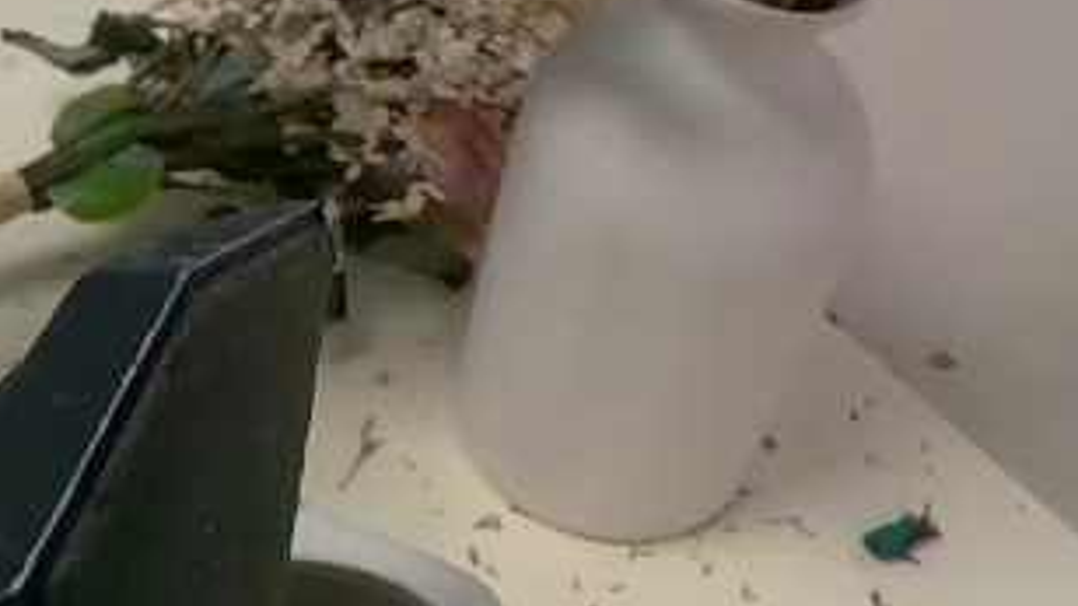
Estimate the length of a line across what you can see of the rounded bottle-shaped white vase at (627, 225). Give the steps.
True size ≈ 7.3 cm
Edge pixels: (502, 193), (834, 280)
Size in pixels = √((834 - 502)² + (280 - 193)²) = 343 px
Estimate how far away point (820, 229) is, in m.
0.280
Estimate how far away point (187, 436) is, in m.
0.072
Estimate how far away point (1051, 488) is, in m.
0.376
